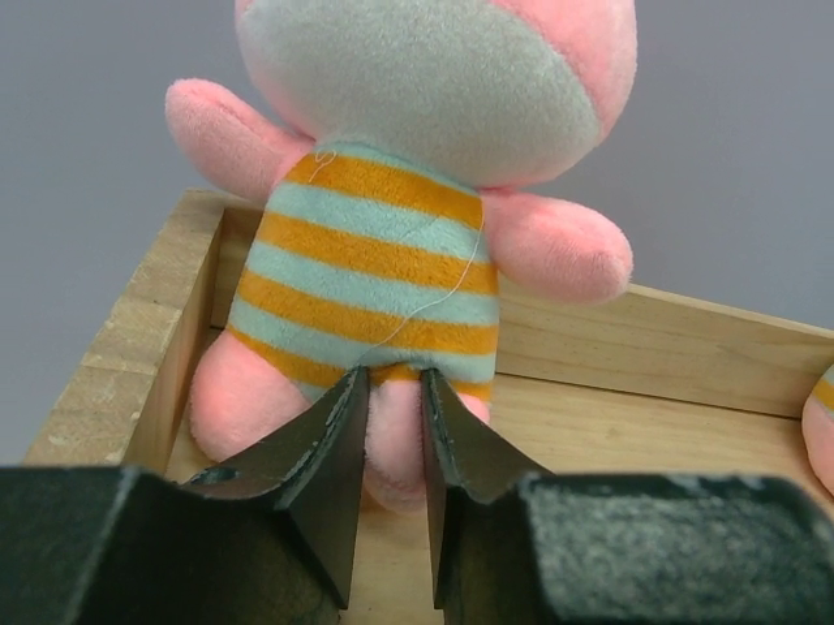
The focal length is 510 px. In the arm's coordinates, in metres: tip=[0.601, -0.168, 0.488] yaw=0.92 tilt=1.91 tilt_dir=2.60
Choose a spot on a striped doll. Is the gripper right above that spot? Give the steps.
Striped doll: at (378, 274)
Where the gripper would land: (397, 377)
Error right in the image ≈ -0.014 m
Error up in the image ≈ -0.001 m
Image right, in the arm's axes = (cos(yaw), sin(yaw)) = (cos(0.92), sin(0.92)) = (0.606, 0.796)
Image up, in the arm's axes = (-sin(yaw), cos(yaw)) = (-0.796, 0.606)
Move = error right × image right + error up × image up = -0.014 × (0.606, 0.796) + (-0.001) × (-0.796, 0.606) = (-0.008, -0.012) m
Target = tip + move = (0.601, -0.168) + (-0.008, -0.012) = (0.593, -0.180) m
Distance to move = √((-0.008)² + (-0.012)²) = 0.014 m
Lined up (within 0.02 m)? 0.014 < 0.02, so yes
